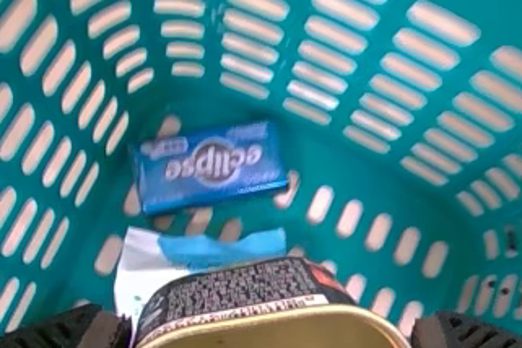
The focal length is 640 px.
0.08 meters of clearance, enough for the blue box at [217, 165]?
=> Yes.
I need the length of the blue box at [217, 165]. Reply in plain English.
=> Around 0.071 meters long.
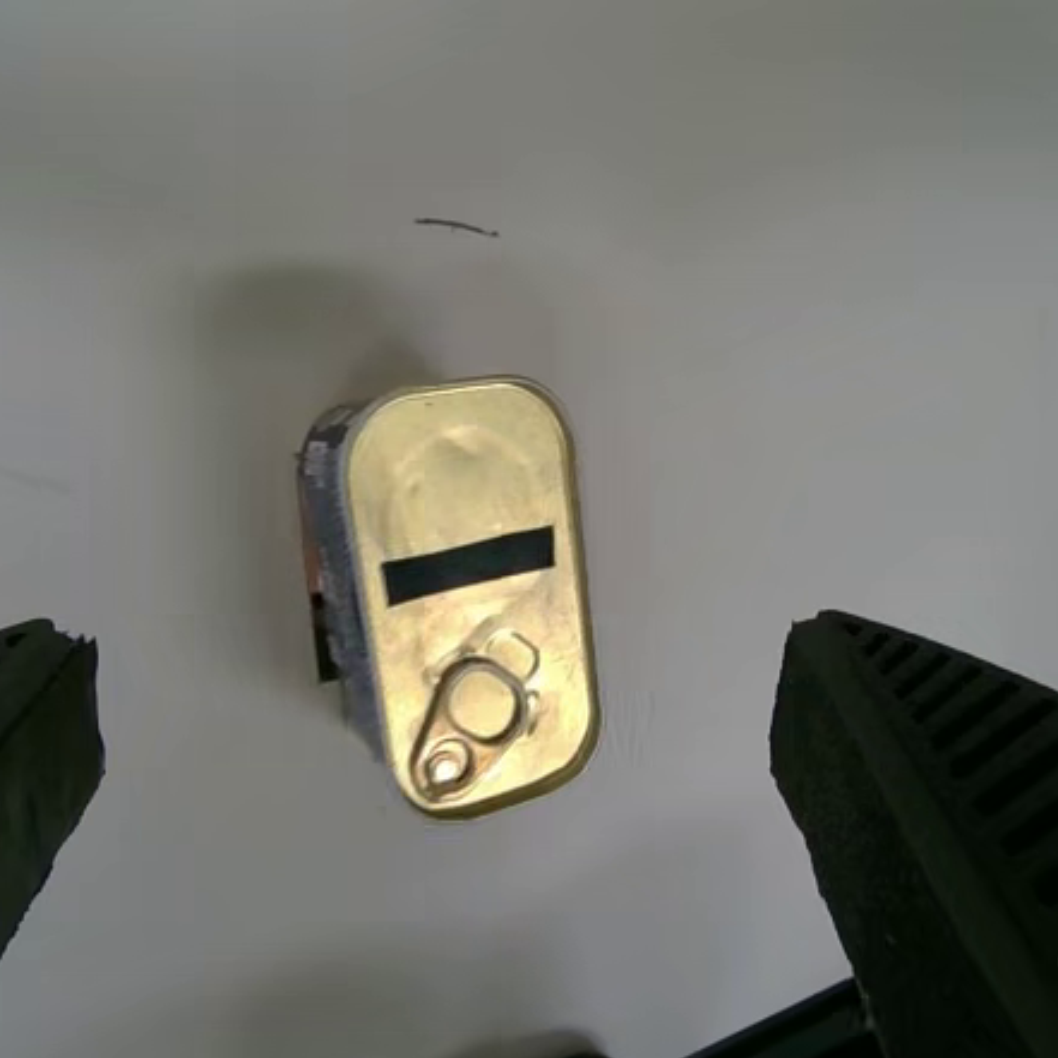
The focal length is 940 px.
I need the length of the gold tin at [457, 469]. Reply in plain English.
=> Around 0.095 meters long.
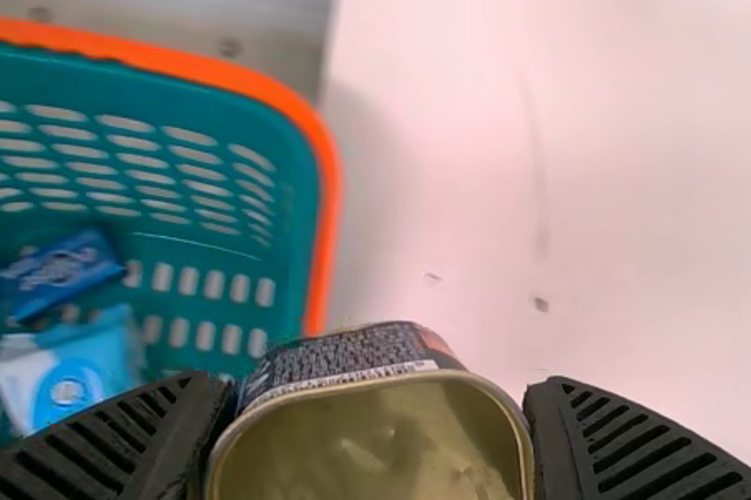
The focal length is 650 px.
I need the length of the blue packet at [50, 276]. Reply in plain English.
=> Around 0.074 meters long.
